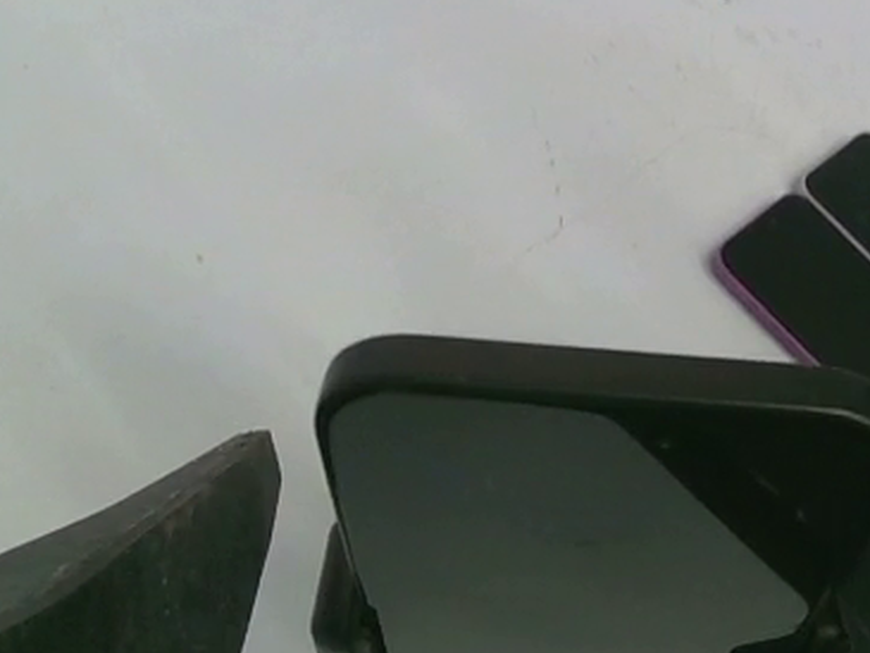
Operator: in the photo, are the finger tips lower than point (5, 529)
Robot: no
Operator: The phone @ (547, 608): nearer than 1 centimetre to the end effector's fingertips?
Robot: no
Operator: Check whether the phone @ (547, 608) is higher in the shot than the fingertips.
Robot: no
